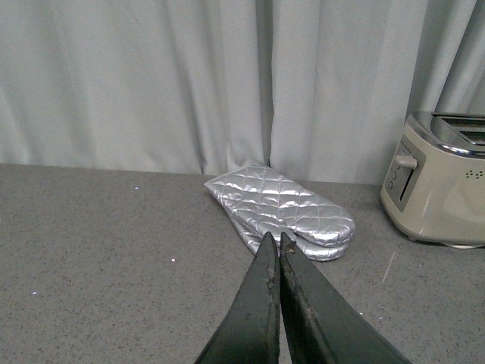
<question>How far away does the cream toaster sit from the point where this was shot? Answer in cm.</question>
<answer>Approximately 45.2 cm</answer>
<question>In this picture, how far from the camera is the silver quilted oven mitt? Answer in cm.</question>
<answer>Approximately 55.7 cm</answer>
